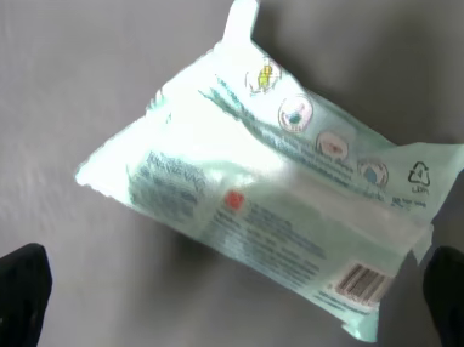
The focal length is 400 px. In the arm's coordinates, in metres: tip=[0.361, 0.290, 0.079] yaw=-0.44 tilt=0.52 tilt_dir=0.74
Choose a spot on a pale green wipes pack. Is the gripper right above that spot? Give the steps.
Pale green wipes pack: at (247, 164)
Going straight down, the gripper lands at: (210, 236)
Gap right in the picture ≈ 0.010 m
Gap up in the picture ≈ 0.023 m
Picture right, in the arm's axes = (cos(yaw), sin(yaw)) = (cos(-0.44), sin(-0.44)) = (0.905, -0.426)
Picture up, in the arm's axes = (-sin(yaw), cos(yaw)) = (0.426, 0.905)
Move = gap right × picture right + gap up × picture up = 0.010 × (0.905, -0.426) + 0.023 × (0.426, 0.905) = (0.019, 0.017) m
New position = tip + move = (0.361, 0.290) + (0.019, 0.017) = (0.380, 0.307) m
Length of the move = √(0.019² + 0.017²) = 0.025 m
Lined up (within 0.02 m)? 0.025 ≥ 0.02, so no
